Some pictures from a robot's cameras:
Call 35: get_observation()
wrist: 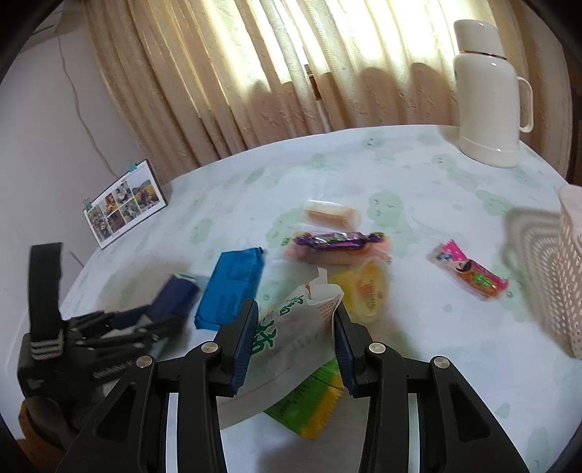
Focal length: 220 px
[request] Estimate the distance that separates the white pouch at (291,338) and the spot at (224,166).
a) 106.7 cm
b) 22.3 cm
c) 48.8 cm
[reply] c) 48.8 cm
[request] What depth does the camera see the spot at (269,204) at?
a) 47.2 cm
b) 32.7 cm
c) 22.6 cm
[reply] b) 32.7 cm
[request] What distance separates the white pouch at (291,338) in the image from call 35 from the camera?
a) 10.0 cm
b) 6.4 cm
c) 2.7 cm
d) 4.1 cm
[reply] a) 10.0 cm
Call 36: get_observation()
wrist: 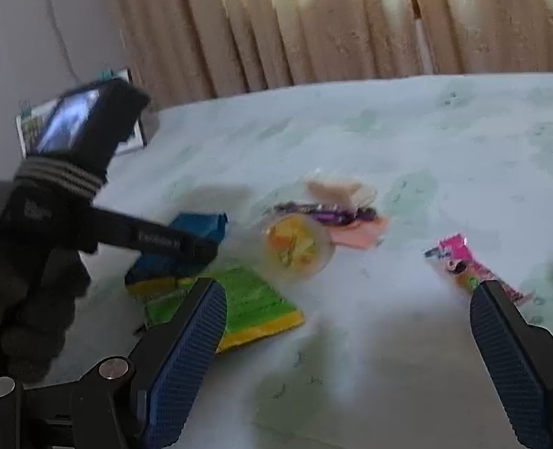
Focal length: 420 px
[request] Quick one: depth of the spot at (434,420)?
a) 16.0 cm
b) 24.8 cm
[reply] a) 16.0 cm
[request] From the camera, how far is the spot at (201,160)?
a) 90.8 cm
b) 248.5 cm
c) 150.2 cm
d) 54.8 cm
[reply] d) 54.8 cm
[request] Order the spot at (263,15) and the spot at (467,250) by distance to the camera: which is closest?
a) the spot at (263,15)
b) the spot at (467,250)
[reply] b) the spot at (467,250)
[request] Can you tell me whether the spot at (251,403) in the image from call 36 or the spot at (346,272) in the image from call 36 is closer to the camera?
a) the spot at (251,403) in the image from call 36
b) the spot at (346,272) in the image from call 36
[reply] a) the spot at (251,403) in the image from call 36
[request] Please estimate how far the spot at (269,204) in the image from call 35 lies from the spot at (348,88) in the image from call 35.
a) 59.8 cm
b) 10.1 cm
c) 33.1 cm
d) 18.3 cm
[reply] a) 59.8 cm
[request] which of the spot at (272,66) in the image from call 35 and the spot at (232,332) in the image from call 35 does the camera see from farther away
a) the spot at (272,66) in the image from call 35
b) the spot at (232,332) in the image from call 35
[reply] a) the spot at (272,66) in the image from call 35
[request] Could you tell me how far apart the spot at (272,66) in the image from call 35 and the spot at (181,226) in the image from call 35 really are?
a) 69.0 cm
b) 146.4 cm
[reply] a) 69.0 cm
